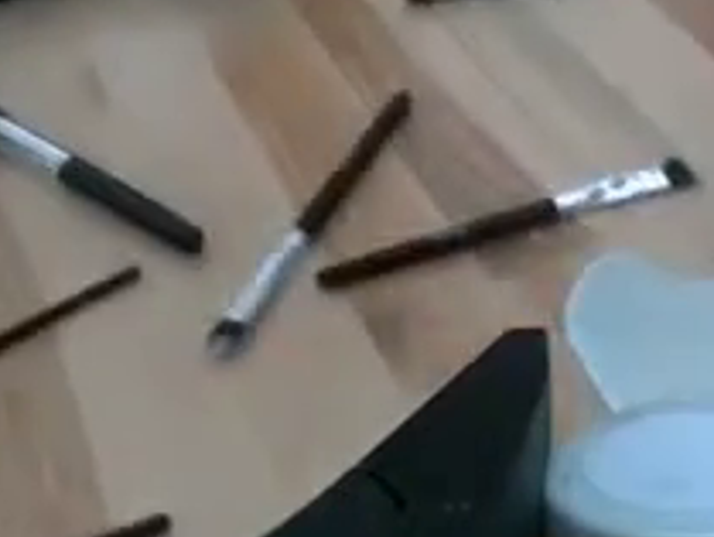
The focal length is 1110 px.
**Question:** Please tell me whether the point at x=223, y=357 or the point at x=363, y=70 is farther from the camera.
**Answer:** The point at x=363, y=70

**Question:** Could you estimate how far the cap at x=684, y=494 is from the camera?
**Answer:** About 8.4 cm

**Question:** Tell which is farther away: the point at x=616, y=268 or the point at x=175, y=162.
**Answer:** The point at x=175, y=162

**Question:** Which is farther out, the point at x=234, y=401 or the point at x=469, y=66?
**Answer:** The point at x=469, y=66

